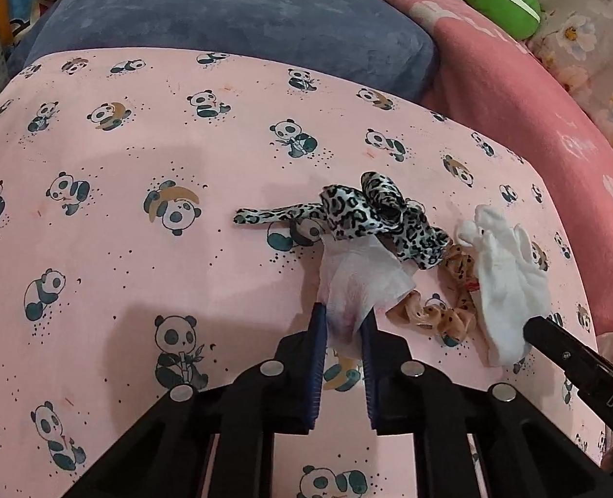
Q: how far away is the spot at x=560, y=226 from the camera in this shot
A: 0.268 meters
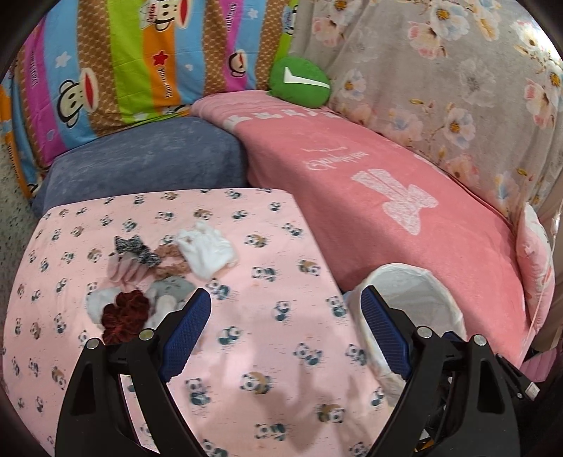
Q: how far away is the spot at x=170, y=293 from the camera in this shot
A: 0.237 meters
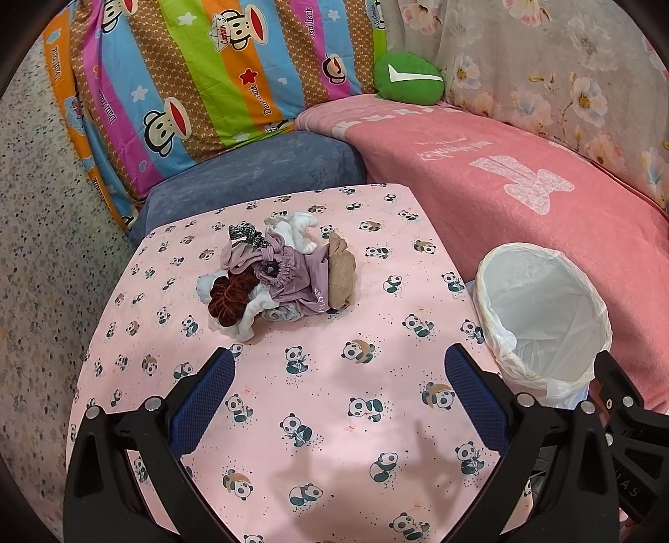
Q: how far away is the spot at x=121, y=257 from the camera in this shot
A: 0.659 meters
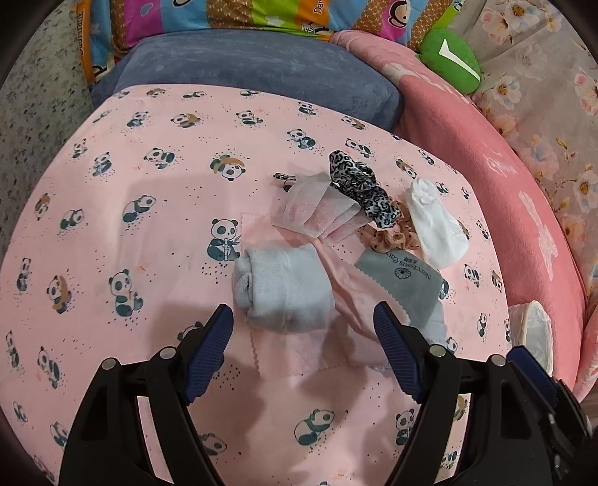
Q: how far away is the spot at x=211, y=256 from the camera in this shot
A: 0.156 meters
